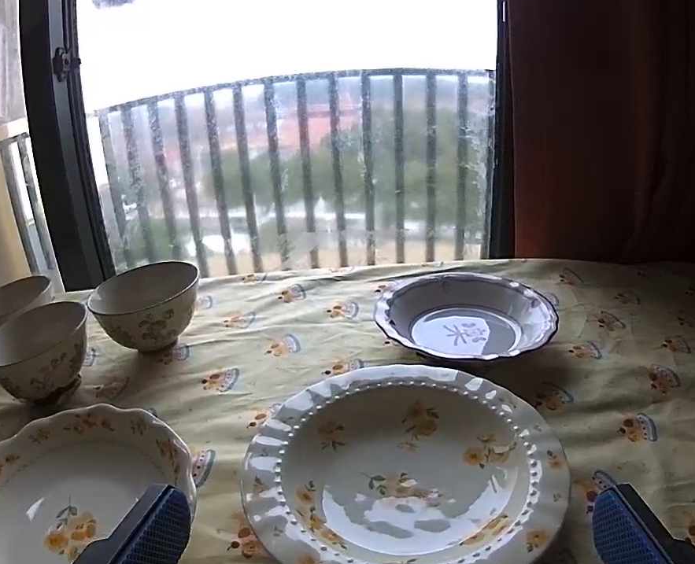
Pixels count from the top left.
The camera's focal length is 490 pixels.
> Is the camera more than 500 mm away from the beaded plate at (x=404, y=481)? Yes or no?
No
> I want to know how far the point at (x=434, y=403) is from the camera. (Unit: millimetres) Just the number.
350
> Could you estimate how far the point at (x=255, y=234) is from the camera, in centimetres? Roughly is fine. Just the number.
85
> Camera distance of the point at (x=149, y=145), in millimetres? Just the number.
788
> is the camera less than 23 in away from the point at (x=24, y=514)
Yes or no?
Yes
